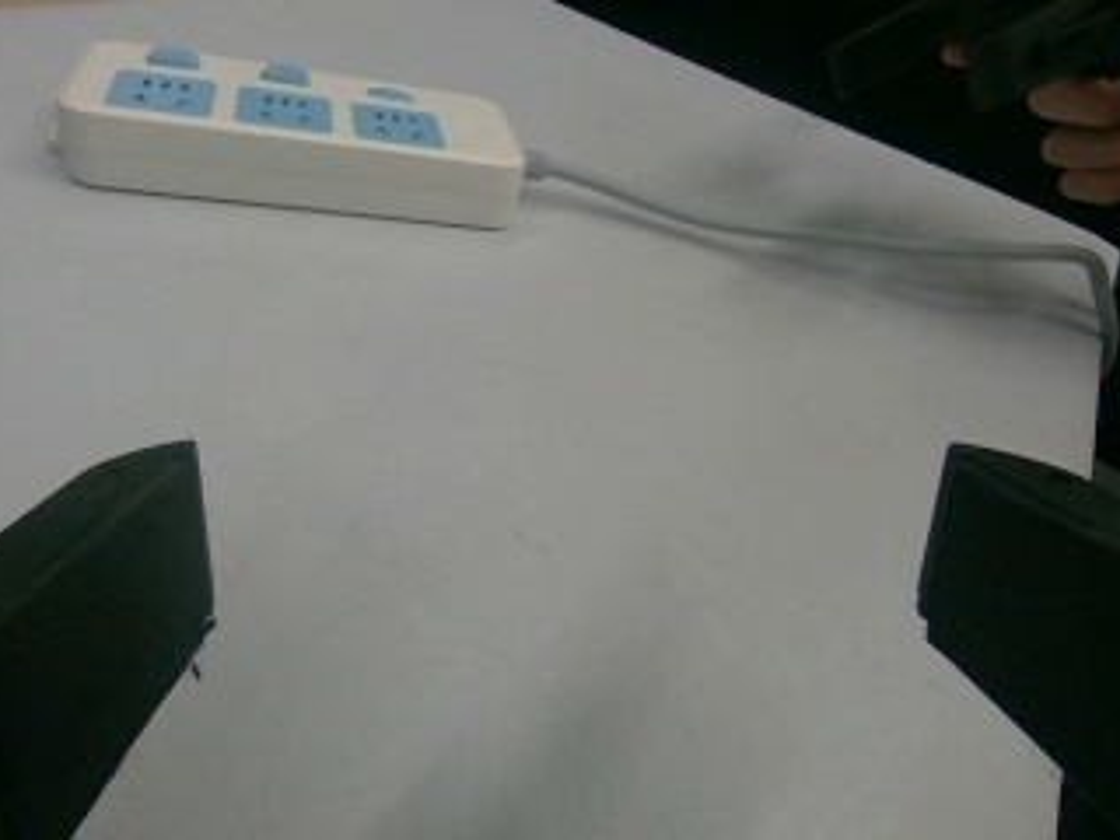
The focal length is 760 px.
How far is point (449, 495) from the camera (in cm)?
20.1
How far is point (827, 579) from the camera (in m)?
0.21
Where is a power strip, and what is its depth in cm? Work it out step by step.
Location: (288, 134)
Opposite edges: (56, 108), (522, 160)
Span in the image = √((522 - 56)² + (160 - 108)²) = 469 px
Physical span ≈ 16.2 cm
Depth = focal length × physical span / span in the image = 760 × 16.2 / 469 = 26.3 cm
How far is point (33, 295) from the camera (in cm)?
22.0
